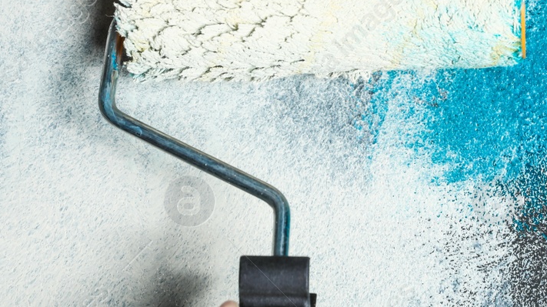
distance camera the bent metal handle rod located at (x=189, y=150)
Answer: Depth: 15.6 inches.
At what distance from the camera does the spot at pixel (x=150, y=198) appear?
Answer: The spot at pixel (x=150, y=198) sits about 16.6 inches away.
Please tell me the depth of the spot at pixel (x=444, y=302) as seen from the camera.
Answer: Somewhere near 16.6 inches.
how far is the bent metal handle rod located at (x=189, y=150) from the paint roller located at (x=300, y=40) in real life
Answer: roughly 2.8 inches
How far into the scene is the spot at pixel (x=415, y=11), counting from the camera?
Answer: It's about 15.3 inches away.
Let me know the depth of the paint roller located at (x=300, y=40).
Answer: I'd say 15.4 inches.
